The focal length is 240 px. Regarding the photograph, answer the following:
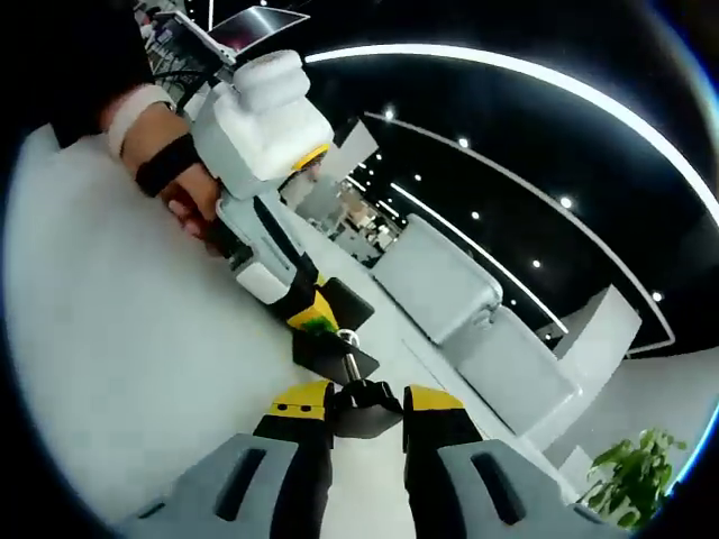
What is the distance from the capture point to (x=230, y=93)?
0.077 meters

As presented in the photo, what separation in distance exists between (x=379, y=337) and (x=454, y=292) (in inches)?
16.99

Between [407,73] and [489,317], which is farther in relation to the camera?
[407,73]

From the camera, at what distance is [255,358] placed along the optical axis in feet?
0.375

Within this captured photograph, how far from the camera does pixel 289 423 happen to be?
0.065m

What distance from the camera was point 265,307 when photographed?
0.542 feet

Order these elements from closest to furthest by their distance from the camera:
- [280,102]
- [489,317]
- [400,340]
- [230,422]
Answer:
[230,422], [280,102], [400,340], [489,317]

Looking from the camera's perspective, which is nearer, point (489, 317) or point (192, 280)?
point (192, 280)

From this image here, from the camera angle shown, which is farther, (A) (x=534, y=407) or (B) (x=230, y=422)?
(A) (x=534, y=407)

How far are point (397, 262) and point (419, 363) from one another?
47.8 centimetres

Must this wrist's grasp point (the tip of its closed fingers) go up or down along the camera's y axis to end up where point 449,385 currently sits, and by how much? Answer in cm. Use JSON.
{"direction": "down", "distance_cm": 18.7}

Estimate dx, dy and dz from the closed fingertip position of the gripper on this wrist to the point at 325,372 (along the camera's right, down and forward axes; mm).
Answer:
(-41, 11, 14)

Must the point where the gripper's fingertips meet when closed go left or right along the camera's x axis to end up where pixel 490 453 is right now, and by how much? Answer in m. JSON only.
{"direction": "right", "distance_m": 0.023}

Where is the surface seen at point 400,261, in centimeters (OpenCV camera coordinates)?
(10.3, -3.1, 82.6)

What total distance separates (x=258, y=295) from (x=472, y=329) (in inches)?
29.11

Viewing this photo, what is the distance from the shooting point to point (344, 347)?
141 millimetres

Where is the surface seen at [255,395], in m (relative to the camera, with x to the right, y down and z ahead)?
(-0.055, 0.060, 0.092)

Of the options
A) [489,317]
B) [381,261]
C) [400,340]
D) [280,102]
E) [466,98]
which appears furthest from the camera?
[466,98]

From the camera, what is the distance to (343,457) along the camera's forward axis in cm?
9.7

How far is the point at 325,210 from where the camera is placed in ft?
10.219

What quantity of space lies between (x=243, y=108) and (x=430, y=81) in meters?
3.307

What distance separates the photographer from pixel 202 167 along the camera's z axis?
0.098 metres

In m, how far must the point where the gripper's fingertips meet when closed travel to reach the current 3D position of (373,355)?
0.141

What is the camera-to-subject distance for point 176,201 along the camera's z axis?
0.116m

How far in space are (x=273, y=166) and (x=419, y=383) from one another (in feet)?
1.024

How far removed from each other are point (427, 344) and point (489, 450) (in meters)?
0.650

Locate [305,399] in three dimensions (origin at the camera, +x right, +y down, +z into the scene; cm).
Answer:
(-2.6, 5.2, 8.2)
